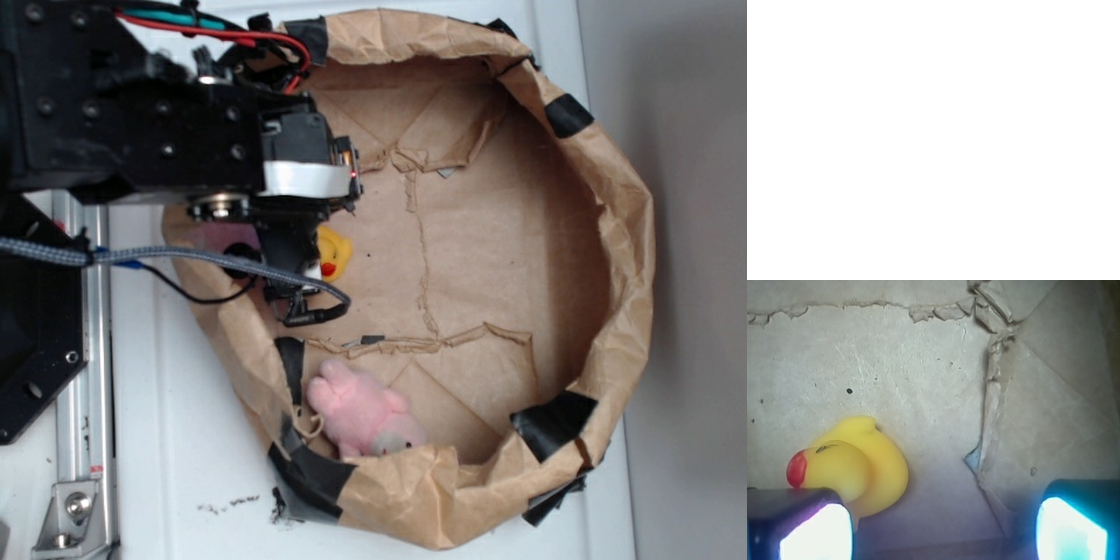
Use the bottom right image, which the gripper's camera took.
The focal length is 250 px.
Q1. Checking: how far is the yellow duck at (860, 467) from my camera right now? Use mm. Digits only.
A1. 74

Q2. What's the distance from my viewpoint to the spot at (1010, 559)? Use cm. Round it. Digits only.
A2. 8

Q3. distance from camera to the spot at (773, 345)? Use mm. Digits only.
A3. 84

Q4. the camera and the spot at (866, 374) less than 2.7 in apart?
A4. No.

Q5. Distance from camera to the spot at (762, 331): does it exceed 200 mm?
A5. No.

